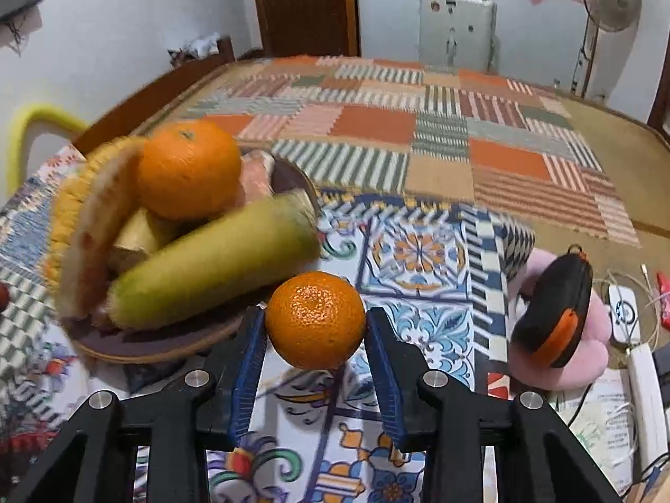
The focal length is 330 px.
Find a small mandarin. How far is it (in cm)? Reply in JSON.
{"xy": [315, 320], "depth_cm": 10.5}
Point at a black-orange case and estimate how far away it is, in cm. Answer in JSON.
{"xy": [555, 316], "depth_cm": 22.3}
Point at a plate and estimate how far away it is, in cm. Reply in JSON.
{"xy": [153, 348], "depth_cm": 14.0}
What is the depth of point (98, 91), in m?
1.21
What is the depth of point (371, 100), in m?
0.80
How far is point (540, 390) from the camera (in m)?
0.26
